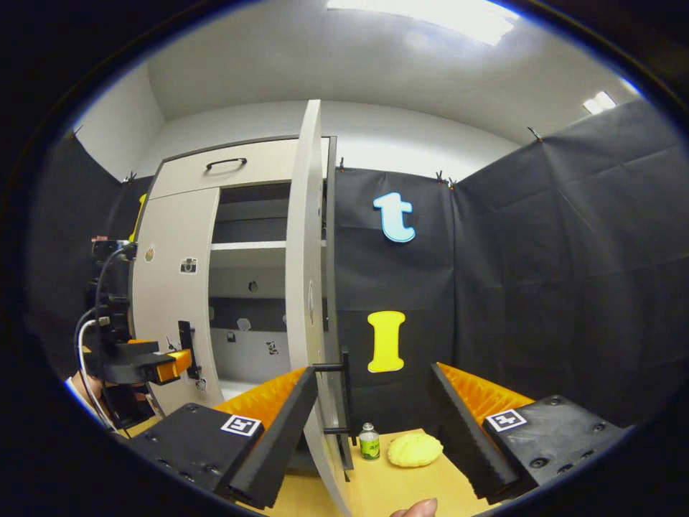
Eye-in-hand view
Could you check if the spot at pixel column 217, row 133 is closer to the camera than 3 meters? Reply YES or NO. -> YES
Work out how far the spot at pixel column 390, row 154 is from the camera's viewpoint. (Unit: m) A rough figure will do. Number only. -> 1.20
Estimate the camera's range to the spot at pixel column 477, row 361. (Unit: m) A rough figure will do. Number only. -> 0.78
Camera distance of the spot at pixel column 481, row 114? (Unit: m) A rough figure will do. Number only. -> 1.32
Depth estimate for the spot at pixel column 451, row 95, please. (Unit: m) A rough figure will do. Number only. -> 1.21
